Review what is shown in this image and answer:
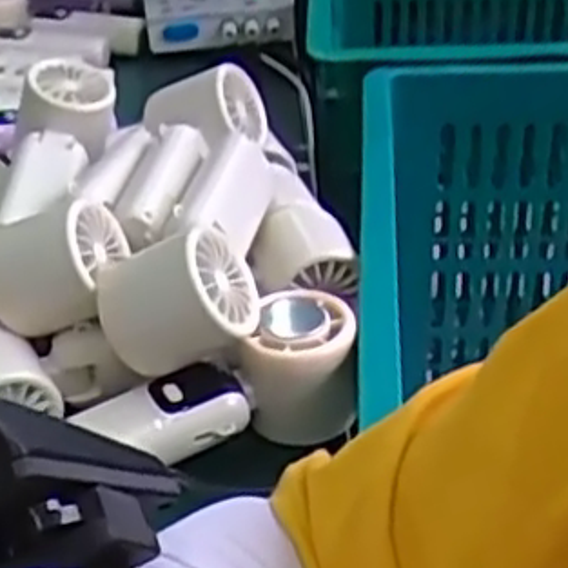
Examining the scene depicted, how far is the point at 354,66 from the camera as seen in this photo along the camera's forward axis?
0.76m

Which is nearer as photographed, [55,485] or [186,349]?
[55,485]

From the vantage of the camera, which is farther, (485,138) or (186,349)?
(485,138)

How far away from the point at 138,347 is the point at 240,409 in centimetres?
5.3

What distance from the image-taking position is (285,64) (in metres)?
0.93

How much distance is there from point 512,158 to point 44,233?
399 mm

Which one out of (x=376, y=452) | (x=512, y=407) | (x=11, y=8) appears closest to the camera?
(x=512, y=407)

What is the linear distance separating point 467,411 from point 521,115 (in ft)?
1.67

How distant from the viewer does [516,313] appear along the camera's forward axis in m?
0.85

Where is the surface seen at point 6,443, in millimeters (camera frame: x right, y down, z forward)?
(-60, 34, 227)

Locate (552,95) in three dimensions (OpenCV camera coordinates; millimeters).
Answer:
(179, -126, 756)

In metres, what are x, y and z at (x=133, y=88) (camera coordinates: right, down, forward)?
(-0.125, -0.162, 0.896)

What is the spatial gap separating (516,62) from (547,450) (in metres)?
0.53

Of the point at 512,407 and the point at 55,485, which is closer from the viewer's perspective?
the point at 55,485

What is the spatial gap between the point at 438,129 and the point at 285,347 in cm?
33.4

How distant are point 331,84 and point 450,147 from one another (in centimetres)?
9.5

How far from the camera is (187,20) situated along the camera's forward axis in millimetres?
905

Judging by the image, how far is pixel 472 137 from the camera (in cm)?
77.5

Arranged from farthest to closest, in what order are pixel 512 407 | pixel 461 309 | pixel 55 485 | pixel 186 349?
pixel 461 309 > pixel 186 349 > pixel 512 407 > pixel 55 485

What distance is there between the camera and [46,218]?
0.50 metres

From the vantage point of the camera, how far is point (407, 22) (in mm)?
1168

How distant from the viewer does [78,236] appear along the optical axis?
1.585 ft

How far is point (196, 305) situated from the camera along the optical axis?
1.558ft
